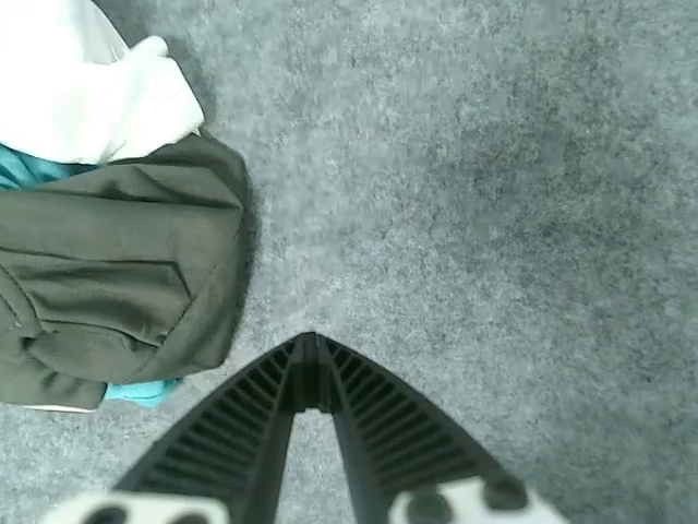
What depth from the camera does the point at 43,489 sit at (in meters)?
0.253

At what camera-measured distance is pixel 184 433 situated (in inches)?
3.59

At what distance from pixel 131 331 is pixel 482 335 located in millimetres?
153

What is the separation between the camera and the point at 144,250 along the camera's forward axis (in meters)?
0.206

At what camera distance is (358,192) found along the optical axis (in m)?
0.230

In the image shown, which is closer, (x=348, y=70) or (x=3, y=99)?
(x=3, y=99)

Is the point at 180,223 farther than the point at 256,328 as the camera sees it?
No

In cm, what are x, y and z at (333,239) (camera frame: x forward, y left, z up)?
(23.2, 0.7, 1.1)

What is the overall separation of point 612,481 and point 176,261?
0.219 metres

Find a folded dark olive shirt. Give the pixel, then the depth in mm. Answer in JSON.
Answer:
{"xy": [121, 274], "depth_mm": 203}

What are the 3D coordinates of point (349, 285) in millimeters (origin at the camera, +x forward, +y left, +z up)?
(232, -1, -10)

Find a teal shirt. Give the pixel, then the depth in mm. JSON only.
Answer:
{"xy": [143, 391], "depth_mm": 227}

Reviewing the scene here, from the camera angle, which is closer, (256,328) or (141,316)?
(141,316)

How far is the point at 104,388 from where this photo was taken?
0.729 feet

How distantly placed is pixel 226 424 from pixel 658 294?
20.4 centimetres

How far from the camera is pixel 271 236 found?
23.5 cm

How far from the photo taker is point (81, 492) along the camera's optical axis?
250mm

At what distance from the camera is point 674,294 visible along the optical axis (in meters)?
0.218

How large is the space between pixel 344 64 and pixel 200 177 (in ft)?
0.275
